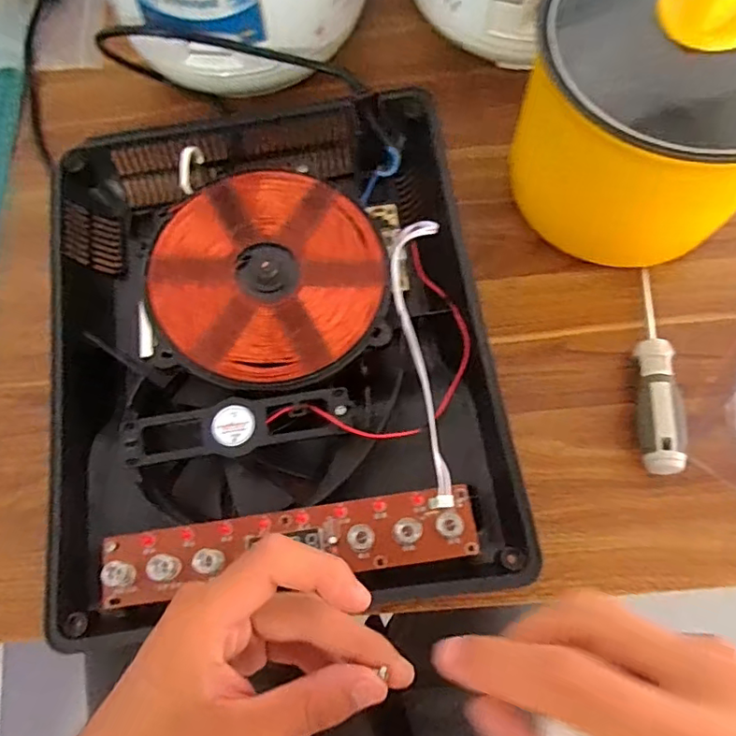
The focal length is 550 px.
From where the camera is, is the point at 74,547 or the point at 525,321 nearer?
the point at 74,547

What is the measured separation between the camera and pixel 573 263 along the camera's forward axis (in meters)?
0.414

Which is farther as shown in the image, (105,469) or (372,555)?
(105,469)

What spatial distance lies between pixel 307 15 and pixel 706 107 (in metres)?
0.278

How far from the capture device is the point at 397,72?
484 mm

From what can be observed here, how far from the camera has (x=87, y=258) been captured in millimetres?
391

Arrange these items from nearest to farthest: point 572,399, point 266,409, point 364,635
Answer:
point 364,635, point 266,409, point 572,399

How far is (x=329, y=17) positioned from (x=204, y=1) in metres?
0.094

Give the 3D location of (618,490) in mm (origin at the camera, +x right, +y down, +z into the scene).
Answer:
(160, 81, 356)

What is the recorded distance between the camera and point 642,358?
0.372 m

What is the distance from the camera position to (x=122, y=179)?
1.371 ft

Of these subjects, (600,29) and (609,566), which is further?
(600,29)

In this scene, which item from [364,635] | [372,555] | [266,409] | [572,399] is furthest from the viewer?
[572,399]

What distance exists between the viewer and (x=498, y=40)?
0.443 meters

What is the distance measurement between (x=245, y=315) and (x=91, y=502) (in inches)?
5.93

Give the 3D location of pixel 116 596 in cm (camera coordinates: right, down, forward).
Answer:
(-14.1, 12.9, 29.5)

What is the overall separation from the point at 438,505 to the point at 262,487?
4.29 inches

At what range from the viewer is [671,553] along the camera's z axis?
0.340 m

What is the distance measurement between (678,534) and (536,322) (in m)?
0.164

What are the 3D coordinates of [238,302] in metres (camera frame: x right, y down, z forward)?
(-0.083, -0.039, 0.356)

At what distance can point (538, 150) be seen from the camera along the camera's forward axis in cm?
39.0

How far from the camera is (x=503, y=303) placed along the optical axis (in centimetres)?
39.9

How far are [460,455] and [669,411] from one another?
13.0cm
